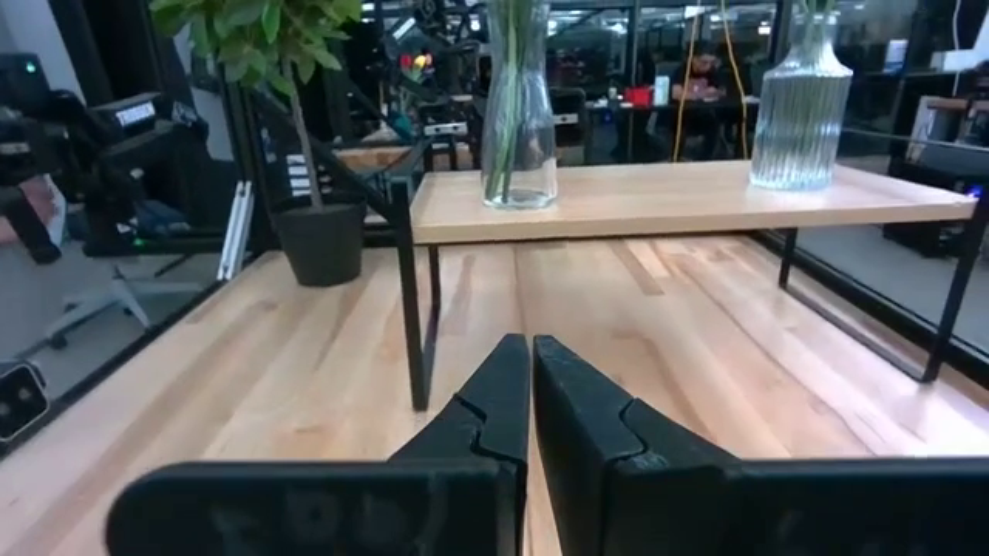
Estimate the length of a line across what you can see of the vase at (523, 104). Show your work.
Real span ≈ 4.4 cm
Edge pixels: (487, 104), (549, 104)
Span in pixels = 549 − 487 = 62 px
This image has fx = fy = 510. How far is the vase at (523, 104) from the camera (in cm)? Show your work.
Depth = focal length × real span / span in pixels = 510 × 4.4 / 62 = 36.2 cm
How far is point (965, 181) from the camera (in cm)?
263.6
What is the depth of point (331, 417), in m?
0.381
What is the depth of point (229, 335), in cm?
50.9
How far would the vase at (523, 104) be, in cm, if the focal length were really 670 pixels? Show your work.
Depth = focal length × real span / span in pixels = 670 × 4.4 / 62 = 47.5 cm
